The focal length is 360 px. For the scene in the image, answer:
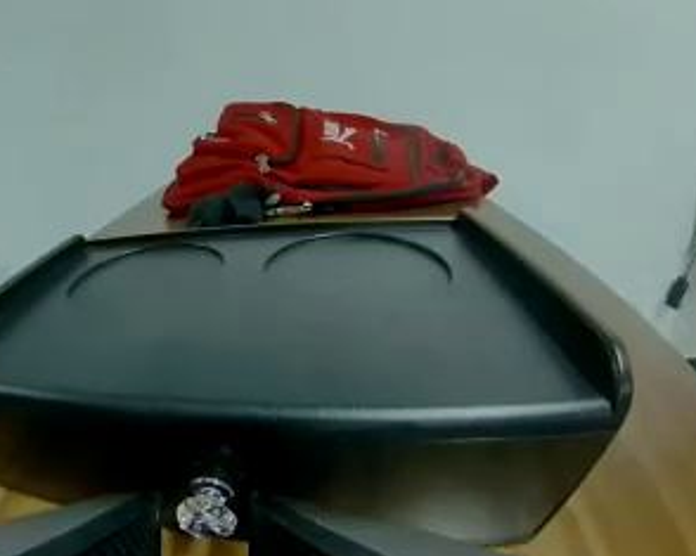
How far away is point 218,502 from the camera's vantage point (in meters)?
0.086

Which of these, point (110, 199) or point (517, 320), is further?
point (110, 199)

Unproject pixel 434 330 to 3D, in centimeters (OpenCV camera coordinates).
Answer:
(3.3, 1.9, 14.1)

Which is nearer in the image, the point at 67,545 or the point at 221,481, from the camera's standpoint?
the point at 67,545

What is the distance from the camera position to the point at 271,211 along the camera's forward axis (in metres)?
0.453

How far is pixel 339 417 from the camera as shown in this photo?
0.105 metres

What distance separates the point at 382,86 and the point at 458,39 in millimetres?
198

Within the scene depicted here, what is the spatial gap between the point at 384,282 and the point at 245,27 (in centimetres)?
77.6

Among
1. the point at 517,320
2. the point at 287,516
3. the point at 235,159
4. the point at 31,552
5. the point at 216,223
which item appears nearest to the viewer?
the point at 31,552

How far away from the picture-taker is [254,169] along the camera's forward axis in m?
0.494

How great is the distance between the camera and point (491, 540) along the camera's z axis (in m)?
0.136

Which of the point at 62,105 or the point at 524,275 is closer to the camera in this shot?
the point at 524,275

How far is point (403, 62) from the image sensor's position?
764mm

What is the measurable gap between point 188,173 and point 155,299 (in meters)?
0.432

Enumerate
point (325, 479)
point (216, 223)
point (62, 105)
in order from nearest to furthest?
point (325, 479) → point (216, 223) → point (62, 105)

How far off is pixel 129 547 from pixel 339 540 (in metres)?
0.054

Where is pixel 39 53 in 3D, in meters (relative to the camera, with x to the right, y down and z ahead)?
(-0.677, -0.601, 0.595)

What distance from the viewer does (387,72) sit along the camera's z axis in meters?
0.769

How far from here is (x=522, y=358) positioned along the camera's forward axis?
0.408 ft

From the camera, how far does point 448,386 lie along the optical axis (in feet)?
0.395

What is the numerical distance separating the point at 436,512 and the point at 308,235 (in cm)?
14.3

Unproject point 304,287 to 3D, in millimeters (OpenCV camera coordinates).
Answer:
(-18, 4, 152)

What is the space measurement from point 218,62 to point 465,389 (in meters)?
0.829
